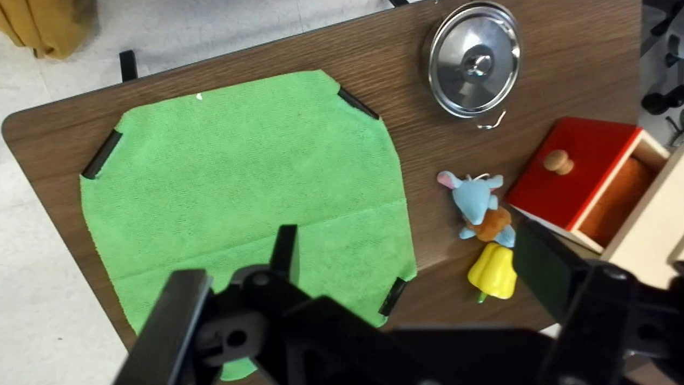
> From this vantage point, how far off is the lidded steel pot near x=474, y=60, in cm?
35.4
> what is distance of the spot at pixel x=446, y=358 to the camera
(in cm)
8.3
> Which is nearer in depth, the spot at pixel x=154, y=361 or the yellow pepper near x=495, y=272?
spot at pixel x=154, y=361
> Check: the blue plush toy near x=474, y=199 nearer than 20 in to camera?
yes
